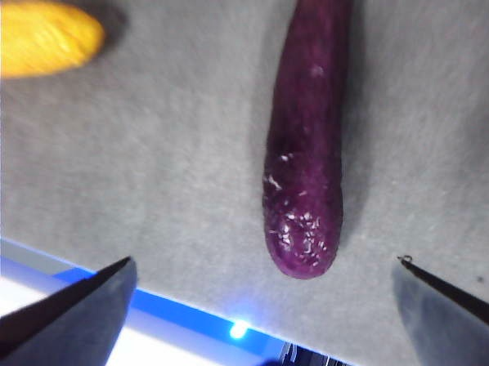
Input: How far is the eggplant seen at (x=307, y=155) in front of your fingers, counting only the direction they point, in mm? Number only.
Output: 57
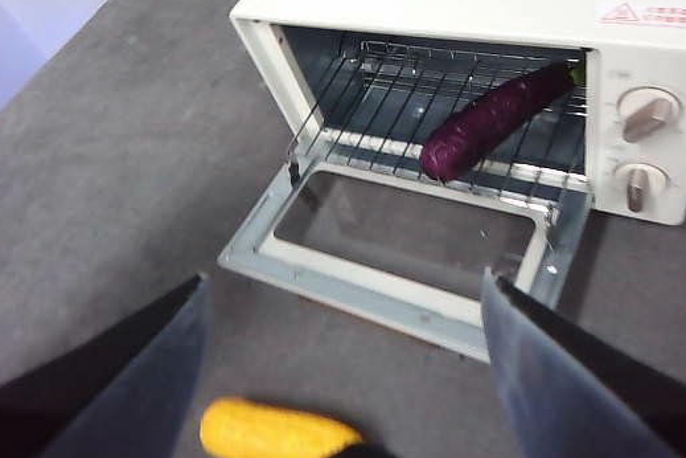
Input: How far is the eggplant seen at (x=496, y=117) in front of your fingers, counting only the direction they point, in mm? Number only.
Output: 332
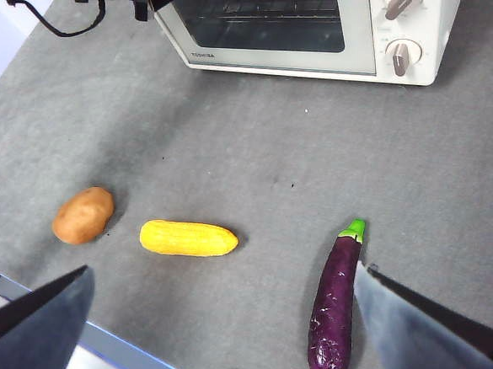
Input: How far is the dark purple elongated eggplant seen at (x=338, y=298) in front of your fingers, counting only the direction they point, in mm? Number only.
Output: 204
